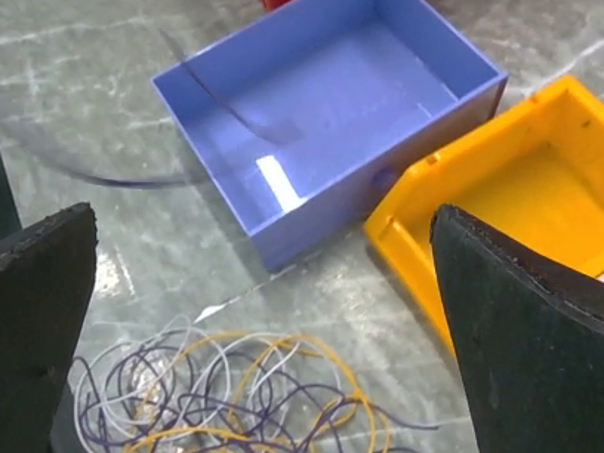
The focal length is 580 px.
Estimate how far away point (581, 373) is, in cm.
7.4
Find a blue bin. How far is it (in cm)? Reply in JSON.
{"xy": [358, 79], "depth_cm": 52.9}
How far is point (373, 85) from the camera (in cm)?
52.3
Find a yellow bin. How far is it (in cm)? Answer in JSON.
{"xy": [557, 172], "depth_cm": 45.9}
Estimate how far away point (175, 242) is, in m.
0.48
